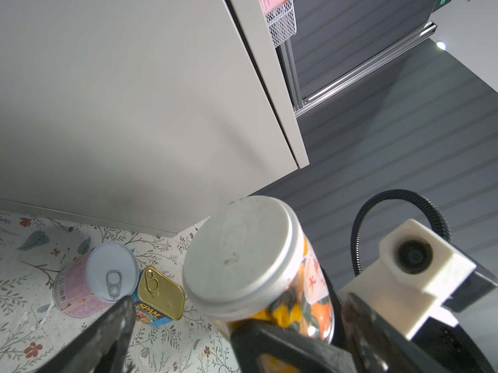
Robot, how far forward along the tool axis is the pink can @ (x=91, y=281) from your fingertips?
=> Roughly 11.3 cm.
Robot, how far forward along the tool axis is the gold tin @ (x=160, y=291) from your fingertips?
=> Roughly 17.5 cm.
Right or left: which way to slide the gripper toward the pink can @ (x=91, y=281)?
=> Left, that's it.
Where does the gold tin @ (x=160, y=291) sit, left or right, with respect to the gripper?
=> Left, that's it.
